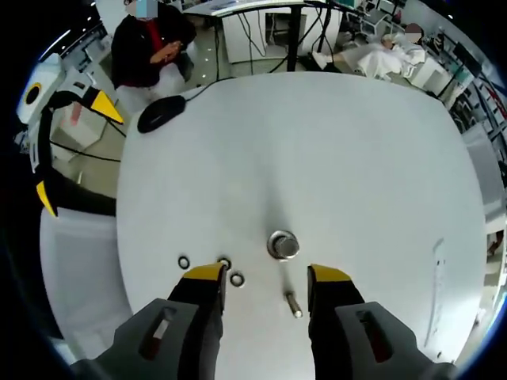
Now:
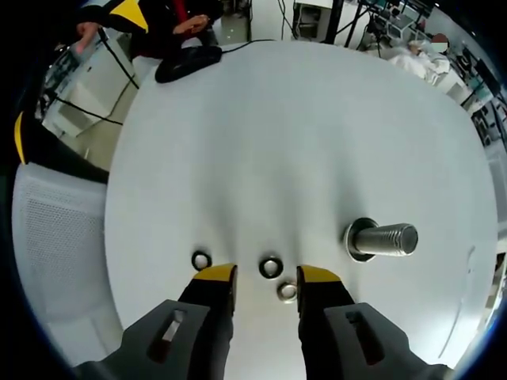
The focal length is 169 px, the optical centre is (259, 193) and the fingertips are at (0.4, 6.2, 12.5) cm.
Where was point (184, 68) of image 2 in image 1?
[159, 119]
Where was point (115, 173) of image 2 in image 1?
[121, 208]
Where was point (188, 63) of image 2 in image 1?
[162, 115]
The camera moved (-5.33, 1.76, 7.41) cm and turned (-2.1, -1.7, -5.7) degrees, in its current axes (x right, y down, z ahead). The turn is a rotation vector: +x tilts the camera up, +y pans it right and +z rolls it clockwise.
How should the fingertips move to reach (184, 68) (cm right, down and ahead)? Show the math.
Match in image 1: (159, 119)
Lens distortion: too large to triangulate
Depth ≈ 17.0 cm
Right of the camera ≈ -10.5 cm
Down from the camera ≈ -17.5 cm
Offset = (right, down, depth) - fingertips = (-10.5, -17.5, 17.0) - (0.4, 6.2, 12.5) = (-10.9, -23.7, 4.5) cm
Between the fingers? no
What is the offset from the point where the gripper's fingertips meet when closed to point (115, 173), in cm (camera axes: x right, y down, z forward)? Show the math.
Match in image 1: (121, 208)
Lens distortion: too large to triangulate
Depth ≈ 15.2 cm
Right of the camera ≈ -17.9 cm
Down from the camera ≈ -2.5 cm
Offset = (right, down, depth) - fingertips = (-17.9, -2.5, 15.2) - (0.4, 6.2, 12.5) = (-18.3, -8.7, 2.7) cm
Between the fingers? no
